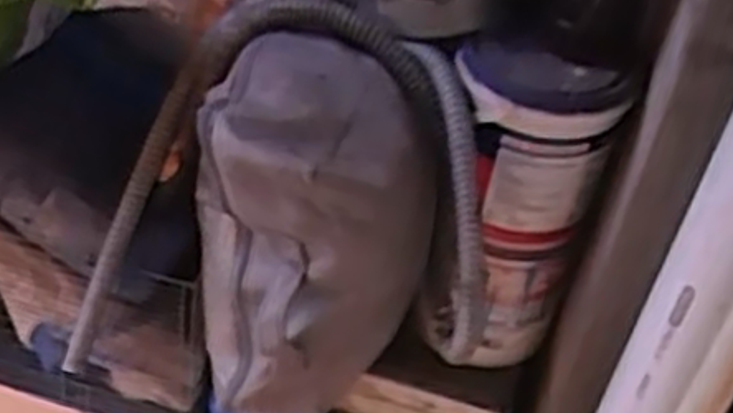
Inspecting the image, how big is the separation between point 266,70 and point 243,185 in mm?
99

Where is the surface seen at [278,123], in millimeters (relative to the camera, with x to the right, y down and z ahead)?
(-73, -67, 962)

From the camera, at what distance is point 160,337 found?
4.062ft

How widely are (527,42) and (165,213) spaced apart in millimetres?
371

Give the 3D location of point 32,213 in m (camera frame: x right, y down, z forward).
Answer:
(-0.332, 0.007, 1.147)

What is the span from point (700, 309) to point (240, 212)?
38.1cm

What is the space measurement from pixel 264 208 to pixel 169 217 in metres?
0.180

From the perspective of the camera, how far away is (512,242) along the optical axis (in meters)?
1.114

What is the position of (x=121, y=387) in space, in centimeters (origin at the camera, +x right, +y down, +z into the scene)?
(-27.1, 19.9, 127.2)

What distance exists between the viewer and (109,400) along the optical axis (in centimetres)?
130.2

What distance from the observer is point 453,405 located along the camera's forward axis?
1.211 meters

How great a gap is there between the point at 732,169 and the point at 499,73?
0.207 meters

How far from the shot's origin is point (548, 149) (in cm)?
103.3

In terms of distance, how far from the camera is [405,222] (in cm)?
98.9

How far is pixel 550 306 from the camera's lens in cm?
117.9

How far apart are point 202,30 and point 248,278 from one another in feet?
0.777

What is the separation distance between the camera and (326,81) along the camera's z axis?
3.303 ft

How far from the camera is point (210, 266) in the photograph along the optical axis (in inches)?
42.94
